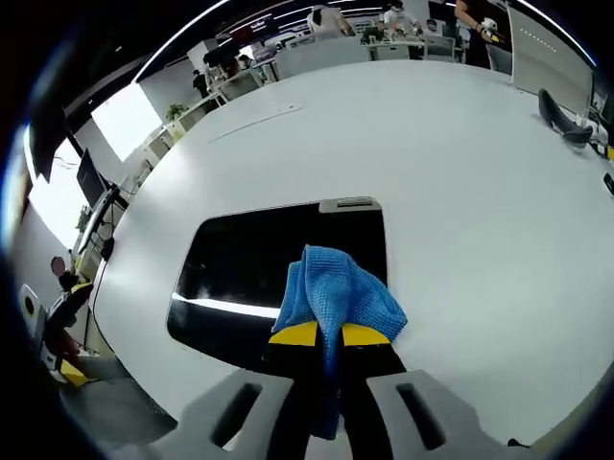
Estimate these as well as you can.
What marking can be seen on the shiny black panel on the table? A bright white streak of reflected light
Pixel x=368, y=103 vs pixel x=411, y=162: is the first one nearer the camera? no
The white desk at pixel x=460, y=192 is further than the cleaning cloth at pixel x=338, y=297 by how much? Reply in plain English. The gap is 5.9 centimetres.
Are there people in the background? Yes, there are.
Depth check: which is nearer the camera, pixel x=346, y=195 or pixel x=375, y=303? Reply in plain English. Should be pixel x=375, y=303.
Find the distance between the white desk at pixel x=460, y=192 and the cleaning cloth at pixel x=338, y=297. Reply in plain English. About 16.4 centimetres, straight-line.
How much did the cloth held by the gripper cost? The photo doesn't show what the cloth cost, so I can't tell.
